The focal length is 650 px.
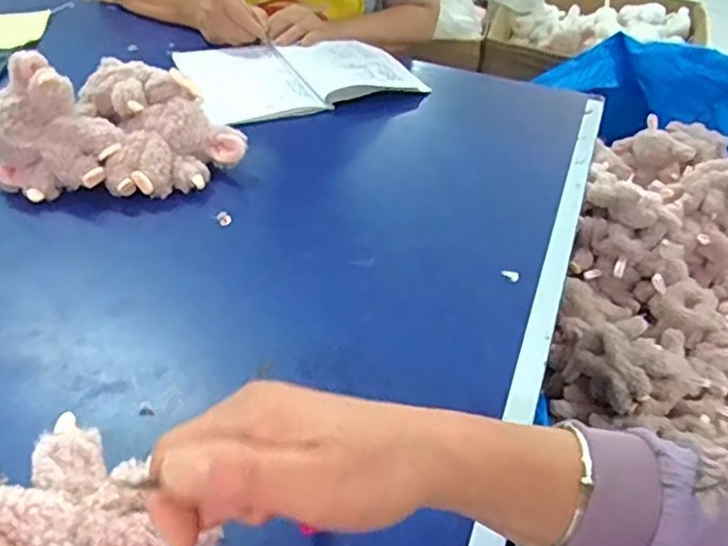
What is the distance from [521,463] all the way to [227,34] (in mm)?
707

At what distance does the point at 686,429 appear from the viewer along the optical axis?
86.1cm

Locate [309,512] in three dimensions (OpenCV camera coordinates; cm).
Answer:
(-2.1, 9.2, 25.0)

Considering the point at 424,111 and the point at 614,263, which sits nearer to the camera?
the point at 424,111

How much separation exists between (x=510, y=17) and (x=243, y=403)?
5.559ft

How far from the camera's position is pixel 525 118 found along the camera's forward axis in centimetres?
74.2

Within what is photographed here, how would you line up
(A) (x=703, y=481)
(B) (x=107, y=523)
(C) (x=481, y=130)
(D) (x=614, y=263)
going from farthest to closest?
1. (D) (x=614, y=263)
2. (C) (x=481, y=130)
3. (A) (x=703, y=481)
4. (B) (x=107, y=523)

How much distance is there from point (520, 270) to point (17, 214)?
1.433ft

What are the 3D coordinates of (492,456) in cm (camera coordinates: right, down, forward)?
(5.8, 8.4, 29.8)

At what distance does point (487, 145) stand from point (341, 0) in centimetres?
41.6

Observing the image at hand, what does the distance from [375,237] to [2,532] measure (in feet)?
1.179

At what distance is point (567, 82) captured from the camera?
1327mm

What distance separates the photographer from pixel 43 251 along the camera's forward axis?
1.754 ft

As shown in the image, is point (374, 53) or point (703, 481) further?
point (374, 53)

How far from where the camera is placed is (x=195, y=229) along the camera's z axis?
567 mm

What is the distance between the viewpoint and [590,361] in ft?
2.950

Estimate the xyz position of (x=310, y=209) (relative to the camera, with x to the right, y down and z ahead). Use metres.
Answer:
(-0.050, -0.059, 0.603)

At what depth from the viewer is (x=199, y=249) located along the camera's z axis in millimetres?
552

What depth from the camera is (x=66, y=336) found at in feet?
1.545

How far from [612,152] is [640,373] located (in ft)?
1.428

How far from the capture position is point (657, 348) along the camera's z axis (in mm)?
905

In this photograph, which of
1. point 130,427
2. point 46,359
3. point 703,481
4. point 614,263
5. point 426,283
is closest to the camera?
point 703,481

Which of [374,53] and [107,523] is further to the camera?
[374,53]
